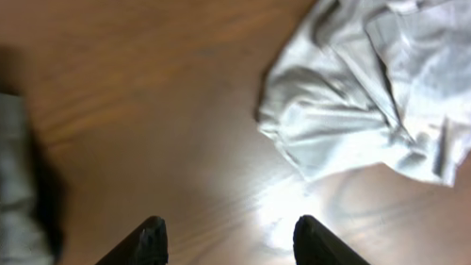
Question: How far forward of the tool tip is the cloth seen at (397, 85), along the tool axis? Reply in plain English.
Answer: To be level with the cloth seen at (397, 85), the gripper must still advance 23.2 cm.

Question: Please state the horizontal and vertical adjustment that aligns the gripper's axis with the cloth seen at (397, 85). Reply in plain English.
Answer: The sideways and vertical offset from the gripper's axis to the cloth seen at (397, 85) is 17.3 cm right and 3.2 cm down.

